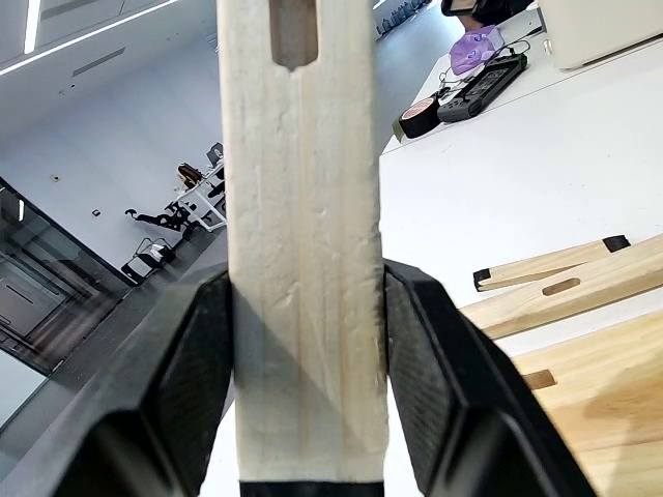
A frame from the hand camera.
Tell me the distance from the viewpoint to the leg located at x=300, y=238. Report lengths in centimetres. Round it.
8

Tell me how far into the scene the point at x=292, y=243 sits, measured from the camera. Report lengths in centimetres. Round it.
8

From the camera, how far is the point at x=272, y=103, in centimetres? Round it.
8

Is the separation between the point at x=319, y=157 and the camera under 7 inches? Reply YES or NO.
YES

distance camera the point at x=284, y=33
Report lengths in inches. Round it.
3

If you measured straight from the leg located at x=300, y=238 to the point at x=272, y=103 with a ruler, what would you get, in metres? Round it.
0.03

